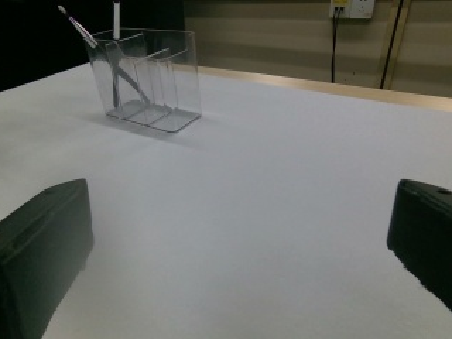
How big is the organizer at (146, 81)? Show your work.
Physical span ≈ 12.4 cm
Edge pixels: (139, 28), (148, 125)
Span in pixels = √((148 - 139)² + (125 - 28)²) = 97 px
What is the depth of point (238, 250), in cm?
20.9
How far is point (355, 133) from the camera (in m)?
0.325
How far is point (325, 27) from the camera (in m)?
1.347
